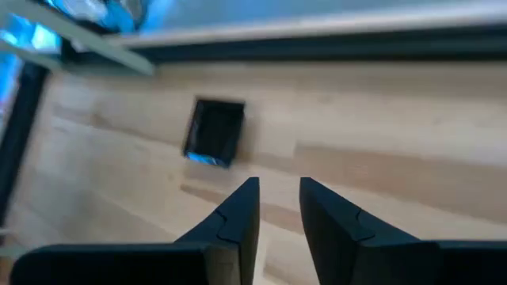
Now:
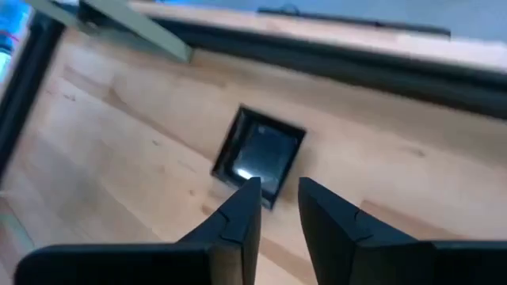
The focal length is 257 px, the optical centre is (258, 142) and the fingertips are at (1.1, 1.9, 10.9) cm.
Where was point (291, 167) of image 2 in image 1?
[240, 134]
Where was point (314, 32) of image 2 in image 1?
[244, 31]
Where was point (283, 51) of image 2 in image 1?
[224, 50]
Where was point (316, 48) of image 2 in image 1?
[247, 42]
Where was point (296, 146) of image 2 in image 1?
[241, 117]
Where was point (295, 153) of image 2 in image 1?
[241, 122]
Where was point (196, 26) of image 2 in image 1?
[158, 47]
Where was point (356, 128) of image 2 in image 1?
[284, 94]
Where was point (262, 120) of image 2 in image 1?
[214, 104]
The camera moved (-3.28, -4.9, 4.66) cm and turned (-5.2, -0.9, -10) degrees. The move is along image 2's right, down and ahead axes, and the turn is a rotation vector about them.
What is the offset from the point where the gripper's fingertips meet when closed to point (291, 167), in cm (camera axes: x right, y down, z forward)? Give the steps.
In image 1: (240, 134)
Lens distortion: small
Without the rotation = (240, 134) rotated by (5.2, 0.9, 10) degrees = (248, 108)
Parallax in y = 108 - 167 = -59 px
Pixels from centre = 108 - 142 = -34 px
Depth = (focal length * move down - pixels from centre * move ahead) / parallax = (257 * (-4.9) - (-34) * 4.66) / (-59) = (-1259.3 - (-158.44)) / (-59) = -1100.86 / (-59) = 18.7 cm
Right of the camera = (x - centre x) * depth / focal length = (291 - 258) * 18.7 / 257 = 2.4 cm
Down from the camera = (y - centre y) * depth / focal length = (167 - 142) * 18.7 / 257 = 1.8 cm
From the fingertips = (right, down, depth) - fingertips = (2.4, 1.8, 18.7) - (1.1, 1.9, 10.9) = (1.3, -0.1, 7.8) cm
Between the fingers? no
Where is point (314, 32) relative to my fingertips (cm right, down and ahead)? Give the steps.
In image 1: (244, 31)
Lens distortion: small
Without the rotation = (244, 31) rotated by (5.2, 0.9, 10) degrees = (270, 2)
Parallax in x = 270 - 314 = -44 px
Pixels from centre = 270 - 258 = 12 px
Depth = (focal length * move right - pixels from centre * move ahead) / parallax = (257 * (-3.28) - 12 * 4.66) / (-44) = (-842.96 - 55.92) / (-44) = -898.88 / (-44) = 20.4 cm
Right of the camera: about 4.4 cm
Down from the camera: about -8.9 cm
From the fingertips = (right, down, depth) - fingertips = (4.4, -8.9, 20.4) - (1.1, 1.9, 10.9) = (3.3, -10.8, 9.5) cm
Between the fingers? no
